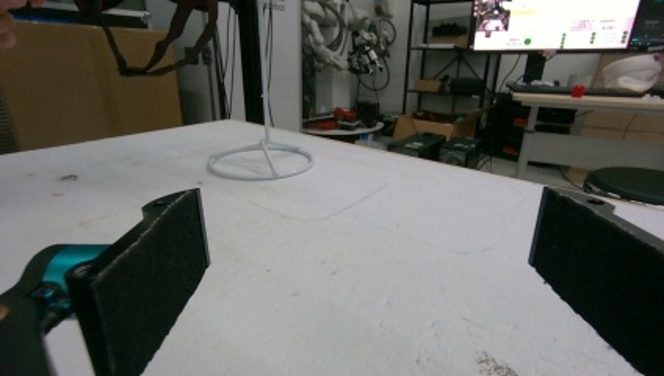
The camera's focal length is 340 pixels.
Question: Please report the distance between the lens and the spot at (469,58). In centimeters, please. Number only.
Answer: 296.2

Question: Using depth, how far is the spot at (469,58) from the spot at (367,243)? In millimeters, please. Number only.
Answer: 3164

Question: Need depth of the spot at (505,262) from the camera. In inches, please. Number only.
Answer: 9.5

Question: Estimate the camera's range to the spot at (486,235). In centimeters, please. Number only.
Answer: 27.7

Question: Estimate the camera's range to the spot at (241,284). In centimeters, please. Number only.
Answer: 21.6

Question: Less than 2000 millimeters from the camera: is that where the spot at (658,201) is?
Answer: yep

